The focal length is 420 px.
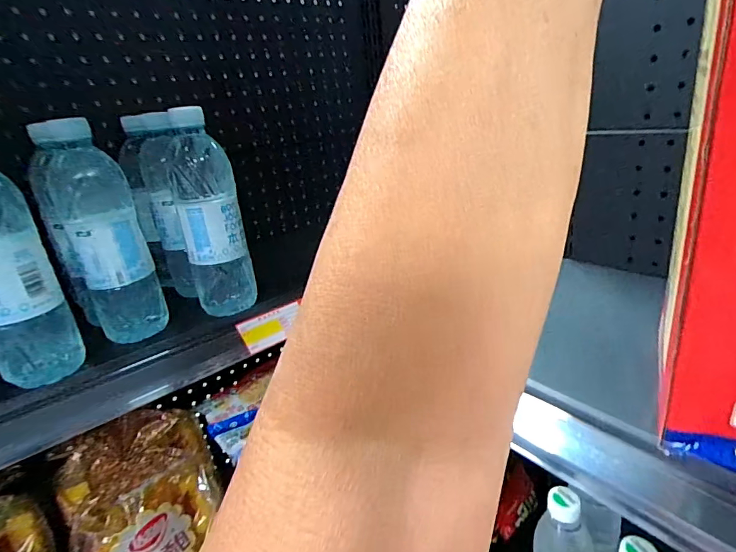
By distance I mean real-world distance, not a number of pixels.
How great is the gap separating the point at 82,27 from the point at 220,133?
195 millimetres

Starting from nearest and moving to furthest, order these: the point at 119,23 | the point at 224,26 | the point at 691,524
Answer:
1. the point at 691,524
2. the point at 119,23
3. the point at 224,26

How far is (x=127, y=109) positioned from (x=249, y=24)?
215mm

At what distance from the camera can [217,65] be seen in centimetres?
61.2

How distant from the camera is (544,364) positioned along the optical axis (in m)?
0.329

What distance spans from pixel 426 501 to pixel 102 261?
40.2 centimetres

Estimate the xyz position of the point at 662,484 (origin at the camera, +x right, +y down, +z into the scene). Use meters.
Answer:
(0.171, 0.121, 0.245)

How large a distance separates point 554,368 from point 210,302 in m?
0.362

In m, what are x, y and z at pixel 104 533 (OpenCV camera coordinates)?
(-0.303, 0.296, 0.486)

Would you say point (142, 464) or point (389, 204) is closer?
point (389, 204)

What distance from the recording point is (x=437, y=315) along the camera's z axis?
0.386 ft

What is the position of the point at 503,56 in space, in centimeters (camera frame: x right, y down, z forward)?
(3.7, -6.0, 11.5)

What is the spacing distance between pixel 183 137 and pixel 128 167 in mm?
88

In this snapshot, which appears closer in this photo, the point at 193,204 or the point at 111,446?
the point at 193,204

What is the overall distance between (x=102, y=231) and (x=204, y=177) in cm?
10.5

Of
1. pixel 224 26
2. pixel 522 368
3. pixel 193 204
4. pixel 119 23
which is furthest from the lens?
pixel 224 26

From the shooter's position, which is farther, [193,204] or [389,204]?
[193,204]

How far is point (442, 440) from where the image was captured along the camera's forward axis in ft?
0.394

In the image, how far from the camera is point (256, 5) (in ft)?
2.020

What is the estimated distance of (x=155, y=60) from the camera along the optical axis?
1.837ft

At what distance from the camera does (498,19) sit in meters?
0.114

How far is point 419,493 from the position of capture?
115 mm

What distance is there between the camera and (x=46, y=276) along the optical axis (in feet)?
1.229
